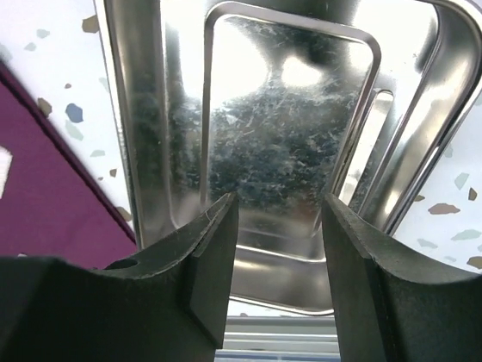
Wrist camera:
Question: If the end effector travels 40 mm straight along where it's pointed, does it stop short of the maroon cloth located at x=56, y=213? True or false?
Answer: true

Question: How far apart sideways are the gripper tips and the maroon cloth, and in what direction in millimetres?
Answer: 196 to the left

